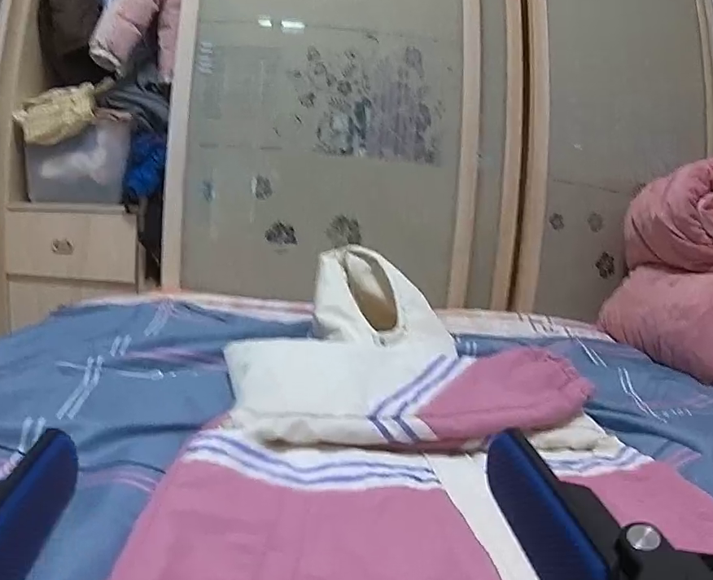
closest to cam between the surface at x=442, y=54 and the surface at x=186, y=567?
surface at x=186, y=567
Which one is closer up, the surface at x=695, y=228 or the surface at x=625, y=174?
surface at x=695, y=228
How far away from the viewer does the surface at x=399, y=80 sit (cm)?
128
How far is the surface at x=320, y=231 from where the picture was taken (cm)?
134
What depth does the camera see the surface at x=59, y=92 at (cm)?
121
